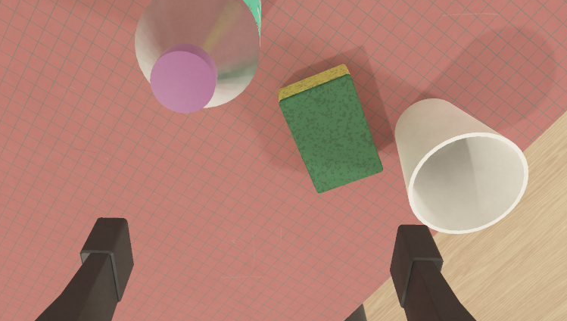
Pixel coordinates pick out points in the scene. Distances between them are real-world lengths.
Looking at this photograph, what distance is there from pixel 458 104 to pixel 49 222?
1.327 ft

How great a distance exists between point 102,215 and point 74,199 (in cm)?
3.0

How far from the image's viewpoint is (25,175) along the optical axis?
17.83 inches

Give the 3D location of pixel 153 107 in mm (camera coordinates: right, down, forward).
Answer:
(-115, -46, 426)

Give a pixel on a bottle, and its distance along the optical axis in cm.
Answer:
[200,43], 23.8 cm

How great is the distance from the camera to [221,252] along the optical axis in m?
0.50

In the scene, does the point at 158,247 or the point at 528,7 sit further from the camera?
the point at 158,247

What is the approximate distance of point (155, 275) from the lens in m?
0.52

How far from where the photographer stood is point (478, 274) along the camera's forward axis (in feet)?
4.57

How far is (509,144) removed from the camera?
343 millimetres

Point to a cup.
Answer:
(459, 169)

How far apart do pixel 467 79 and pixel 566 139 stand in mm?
937

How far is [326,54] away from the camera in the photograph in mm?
409

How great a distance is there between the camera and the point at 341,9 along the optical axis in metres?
0.39

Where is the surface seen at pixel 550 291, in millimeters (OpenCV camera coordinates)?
(772, 378, 1431)

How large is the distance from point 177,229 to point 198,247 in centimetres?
3.0

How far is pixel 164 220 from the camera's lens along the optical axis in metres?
0.48

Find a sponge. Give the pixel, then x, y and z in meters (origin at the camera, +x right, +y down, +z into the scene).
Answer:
(330, 129), at (0.039, -0.026, 0.405)

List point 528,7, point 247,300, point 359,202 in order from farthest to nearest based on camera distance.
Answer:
1. point 247,300
2. point 359,202
3. point 528,7
